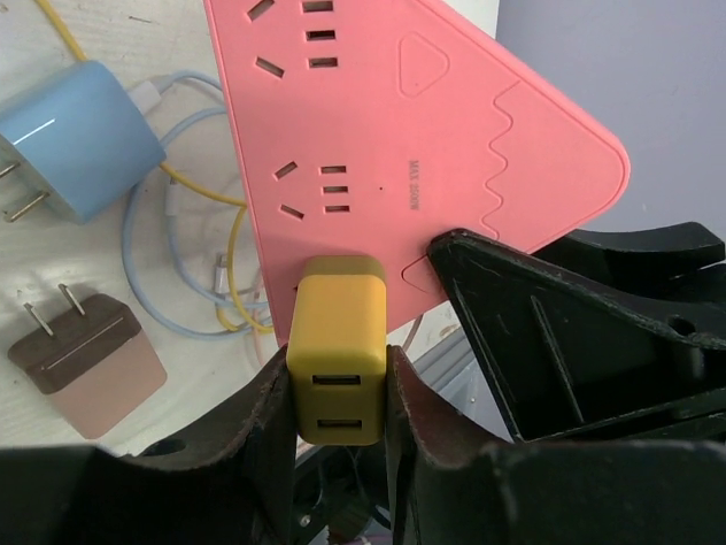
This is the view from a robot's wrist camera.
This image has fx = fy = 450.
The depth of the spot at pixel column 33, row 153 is 143 millimeters.
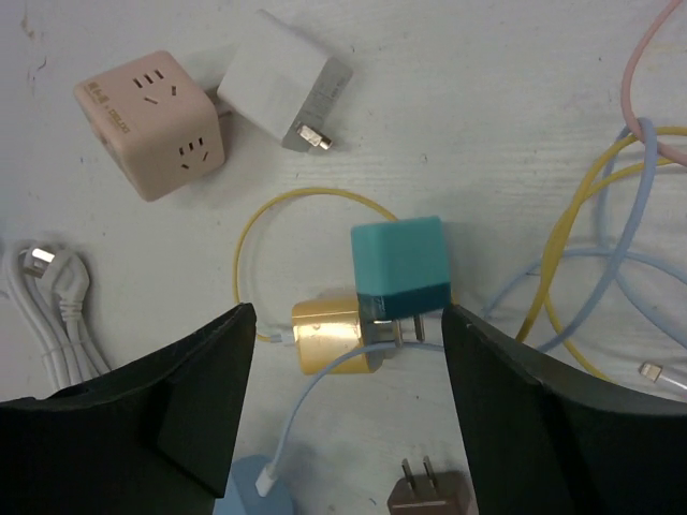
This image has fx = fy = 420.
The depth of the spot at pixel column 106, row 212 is 331 millimeters.
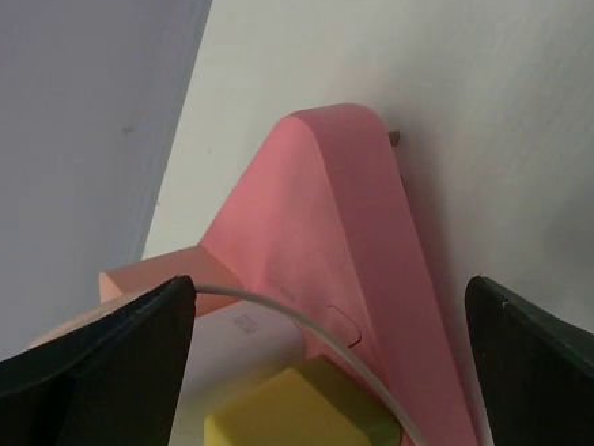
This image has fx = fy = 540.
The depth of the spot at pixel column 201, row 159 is 298 millimeters.
